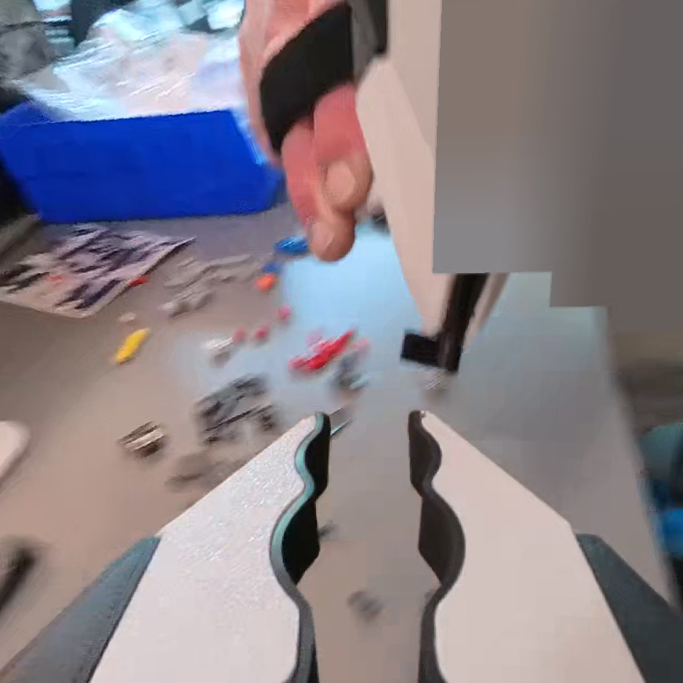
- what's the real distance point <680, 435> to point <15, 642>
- approx. 136.7 centimeters
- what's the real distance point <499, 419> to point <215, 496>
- approx. 28.5 centimeters
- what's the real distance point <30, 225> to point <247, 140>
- approx. 29.4 centimeters
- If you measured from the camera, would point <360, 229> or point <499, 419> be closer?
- point <499, 419>
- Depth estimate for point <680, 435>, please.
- approx. 126.8 centimeters
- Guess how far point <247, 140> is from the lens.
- approx. 63.2 centimeters
